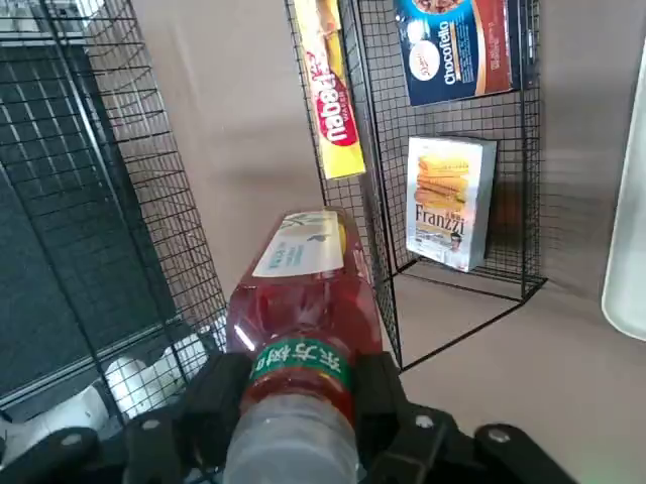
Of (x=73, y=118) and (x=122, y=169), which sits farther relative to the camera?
(x=122, y=169)

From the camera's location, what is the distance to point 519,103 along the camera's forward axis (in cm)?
41.8

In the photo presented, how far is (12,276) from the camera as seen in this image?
140.3cm

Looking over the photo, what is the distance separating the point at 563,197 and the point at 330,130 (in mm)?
272

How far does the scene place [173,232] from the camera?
142.7 centimetres

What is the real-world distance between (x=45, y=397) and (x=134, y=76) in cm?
127.1

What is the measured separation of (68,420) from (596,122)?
118.0cm

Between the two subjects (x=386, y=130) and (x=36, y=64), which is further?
(x=36, y=64)

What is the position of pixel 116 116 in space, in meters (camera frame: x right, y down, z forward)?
(-0.772, -0.478, 1.427)

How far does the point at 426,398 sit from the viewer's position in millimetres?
704

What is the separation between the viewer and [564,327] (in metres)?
0.470

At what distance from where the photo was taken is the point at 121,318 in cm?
168.0

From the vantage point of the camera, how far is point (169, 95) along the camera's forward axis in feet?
3.446

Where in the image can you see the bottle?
(302, 301)

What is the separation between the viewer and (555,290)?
0.463 metres

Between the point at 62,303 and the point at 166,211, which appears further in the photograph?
the point at 62,303

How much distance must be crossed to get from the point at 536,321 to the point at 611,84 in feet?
0.926

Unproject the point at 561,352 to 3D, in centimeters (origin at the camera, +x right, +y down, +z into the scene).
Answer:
(29.5, 13.3, 48.5)
